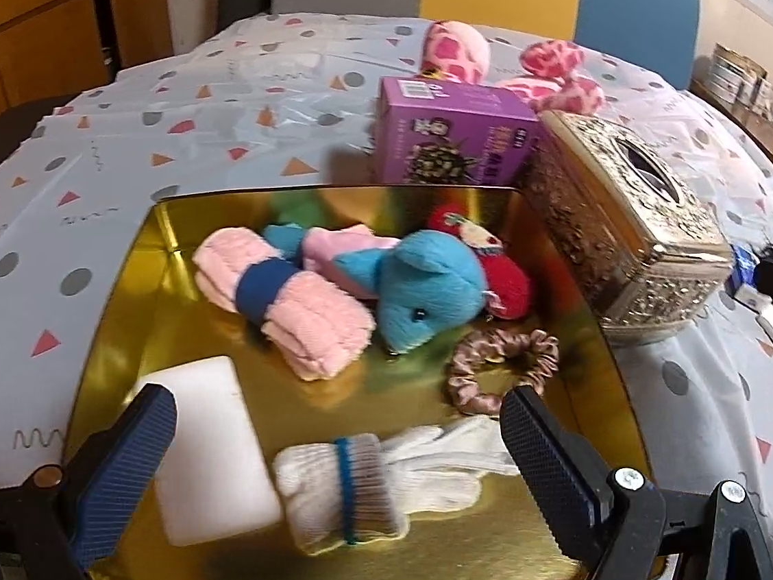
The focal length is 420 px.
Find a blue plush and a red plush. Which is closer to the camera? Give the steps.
Blue plush: pixel (430, 282), depth ≈ 22.0 cm
Red plush: pixel (510, 288), depth ≈ 25.9 cm
Depths: 22.0 < 25.9
Answer: blue plush
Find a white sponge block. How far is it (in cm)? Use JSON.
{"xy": [212, 483], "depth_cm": 17.5}
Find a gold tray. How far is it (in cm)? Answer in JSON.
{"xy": [483, 576], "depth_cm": 16.0}
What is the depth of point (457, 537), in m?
0.176
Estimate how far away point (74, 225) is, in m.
0.349
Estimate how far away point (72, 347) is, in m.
0.254
